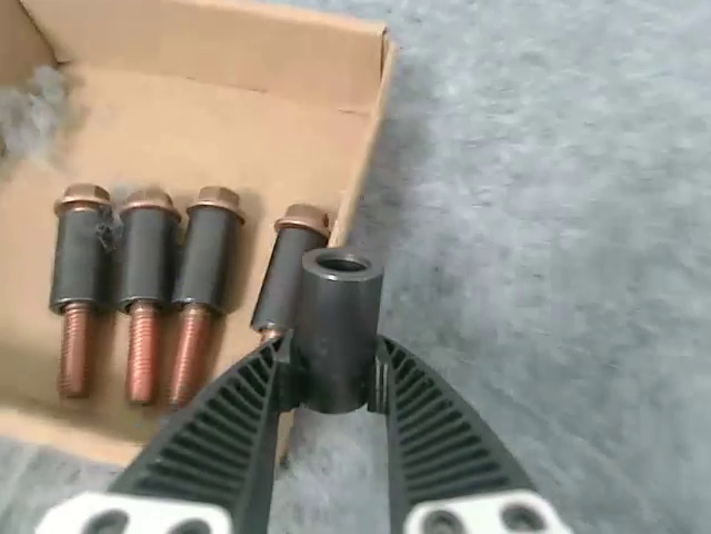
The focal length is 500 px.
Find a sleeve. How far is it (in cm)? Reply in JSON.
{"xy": [339, 300], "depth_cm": 10.8}
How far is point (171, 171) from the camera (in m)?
0.228
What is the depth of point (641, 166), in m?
0.219
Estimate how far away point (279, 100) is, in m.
0.248
